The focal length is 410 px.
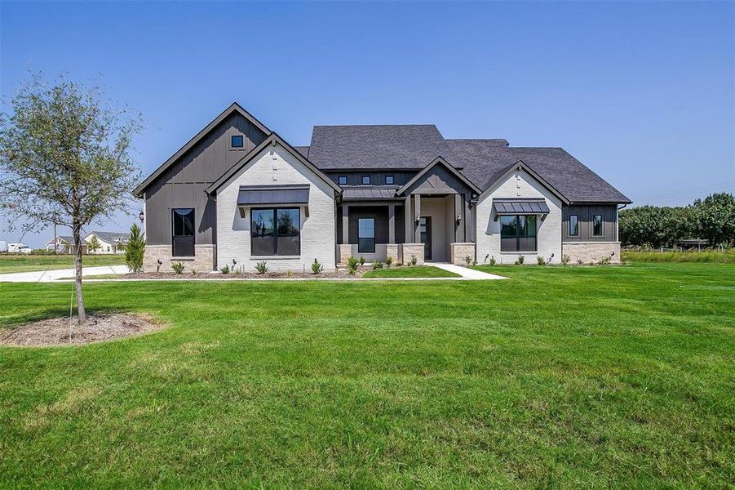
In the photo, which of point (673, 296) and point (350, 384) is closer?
point (350, 384)

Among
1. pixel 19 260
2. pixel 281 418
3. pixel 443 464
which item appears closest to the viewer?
pixel 443 464

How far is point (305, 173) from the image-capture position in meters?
19.8

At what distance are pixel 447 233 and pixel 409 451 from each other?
22.6 meters

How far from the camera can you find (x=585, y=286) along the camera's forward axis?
13.2 m

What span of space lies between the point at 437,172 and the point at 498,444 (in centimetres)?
2002

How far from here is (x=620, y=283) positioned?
45.5ft

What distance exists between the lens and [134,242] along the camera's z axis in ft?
66.6

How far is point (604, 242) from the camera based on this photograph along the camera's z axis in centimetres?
2503

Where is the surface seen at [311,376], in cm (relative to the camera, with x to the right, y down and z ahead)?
(-66, 154, 479)

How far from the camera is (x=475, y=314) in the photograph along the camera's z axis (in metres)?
8.65

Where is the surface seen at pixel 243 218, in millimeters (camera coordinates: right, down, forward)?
(-6016, -1286, 19828)

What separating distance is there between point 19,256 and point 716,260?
67291 millimetres

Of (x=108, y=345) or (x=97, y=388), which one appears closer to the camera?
(x=97, y=388)

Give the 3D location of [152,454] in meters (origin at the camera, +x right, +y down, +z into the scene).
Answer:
(-1.69, 1.64, 3.21)

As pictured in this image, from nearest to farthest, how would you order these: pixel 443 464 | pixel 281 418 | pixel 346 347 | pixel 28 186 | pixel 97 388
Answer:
pixel 443 464 < pixel 281 418 < pixel 97 388 < pixel 346 347 < pixel 28 186

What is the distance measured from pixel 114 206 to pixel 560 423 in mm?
8230

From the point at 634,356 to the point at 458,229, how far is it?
18.1m

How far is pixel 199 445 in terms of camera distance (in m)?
3.31

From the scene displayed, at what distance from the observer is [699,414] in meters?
3.82

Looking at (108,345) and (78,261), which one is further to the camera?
(78,261)

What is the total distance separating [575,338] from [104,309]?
10.0 metres

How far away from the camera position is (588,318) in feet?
26.8
